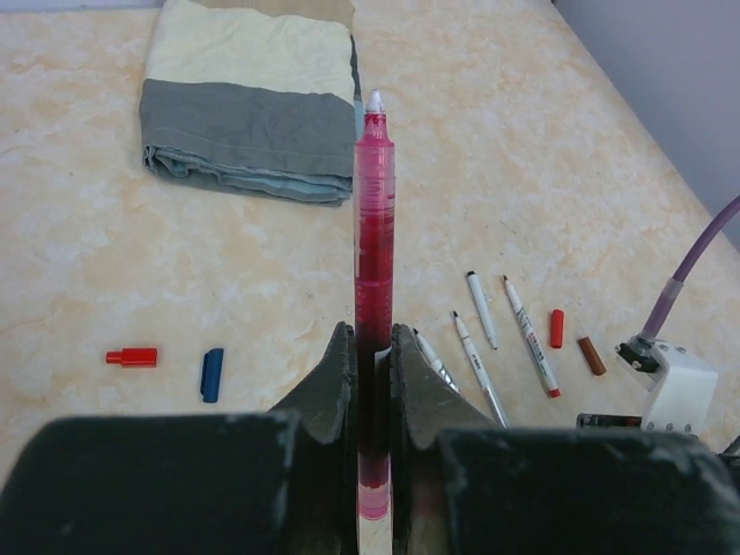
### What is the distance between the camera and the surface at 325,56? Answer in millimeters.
482 millimeters or so.

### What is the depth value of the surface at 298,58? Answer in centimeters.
I'd say 47.4 centimeters.

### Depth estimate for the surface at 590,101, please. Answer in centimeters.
Approximately 69.0 centimeters.

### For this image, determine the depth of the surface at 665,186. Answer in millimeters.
Close to 666 millimeters.

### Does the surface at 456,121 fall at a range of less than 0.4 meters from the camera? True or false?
false

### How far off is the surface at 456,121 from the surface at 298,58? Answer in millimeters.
209 millimeters or so.

